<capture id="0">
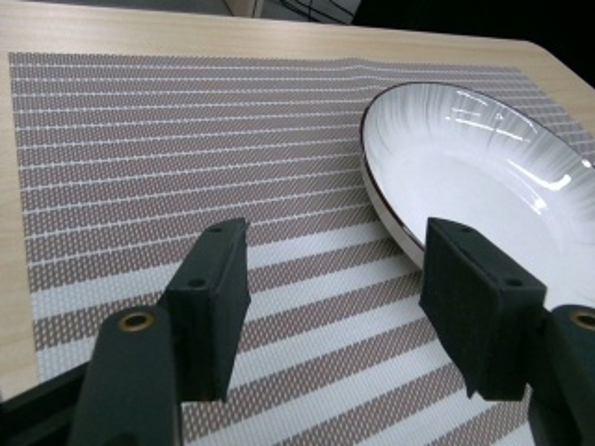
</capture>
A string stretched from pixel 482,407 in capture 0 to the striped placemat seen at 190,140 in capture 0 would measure 0.191 m.
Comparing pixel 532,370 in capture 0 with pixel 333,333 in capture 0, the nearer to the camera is pixel 532,370 in capture 0.
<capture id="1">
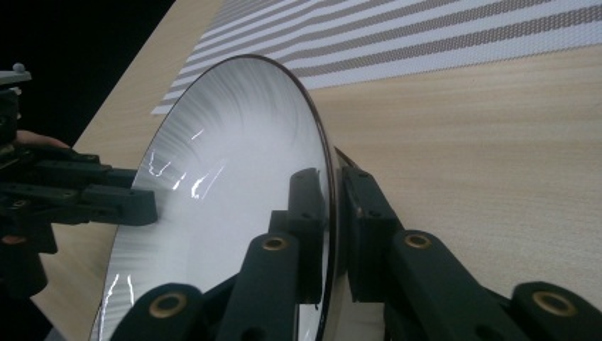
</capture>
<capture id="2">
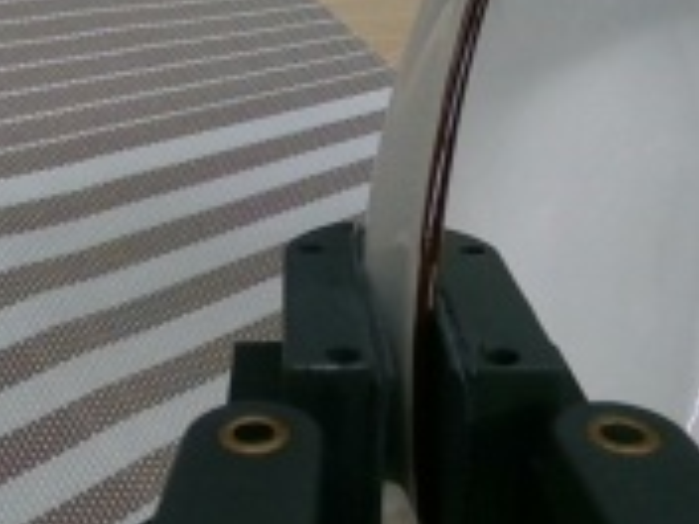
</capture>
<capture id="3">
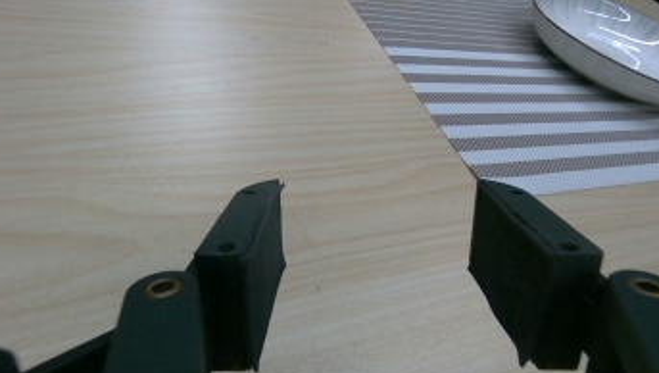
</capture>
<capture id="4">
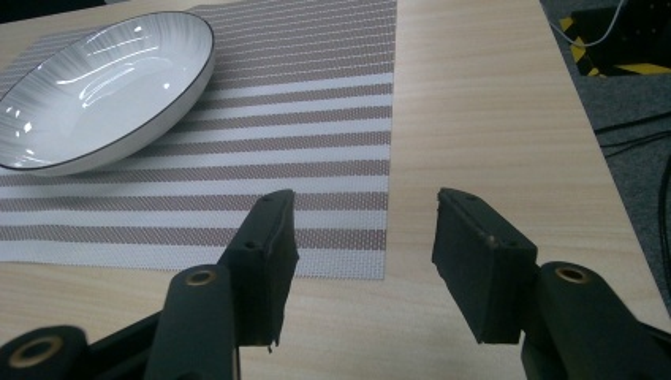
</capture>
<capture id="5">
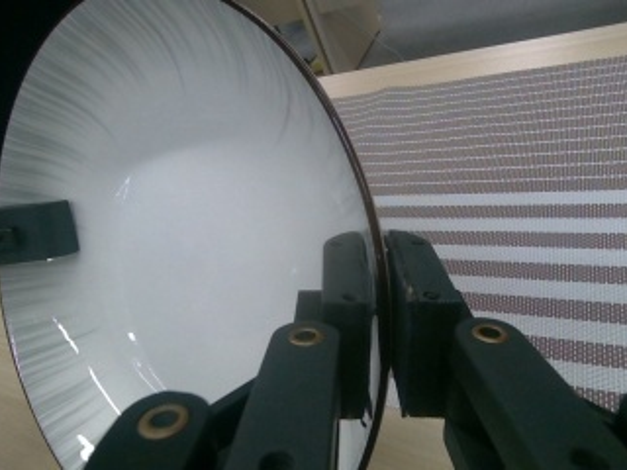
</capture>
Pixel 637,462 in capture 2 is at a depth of 0.067 m.
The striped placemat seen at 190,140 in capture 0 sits 0.219 m from the camera.
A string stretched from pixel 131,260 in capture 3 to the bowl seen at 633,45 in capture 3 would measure 0.484 m.
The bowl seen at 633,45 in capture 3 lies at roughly 0.404 m from the camera.
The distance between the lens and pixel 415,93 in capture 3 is 0.272 m.
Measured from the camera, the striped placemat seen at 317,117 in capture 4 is 0.235 m away.
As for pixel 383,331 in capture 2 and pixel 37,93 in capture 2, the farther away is pixel 37,93 in capture 2.
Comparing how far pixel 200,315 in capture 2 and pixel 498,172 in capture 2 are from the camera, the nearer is pixel 498,172 in capture 2.
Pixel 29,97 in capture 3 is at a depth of 0.196 m.
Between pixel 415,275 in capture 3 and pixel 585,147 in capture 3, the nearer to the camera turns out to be pixel 415,275 in capture 3.
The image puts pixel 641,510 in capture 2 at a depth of 0.061 m.
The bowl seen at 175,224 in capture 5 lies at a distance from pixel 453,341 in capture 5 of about 0.133 m.
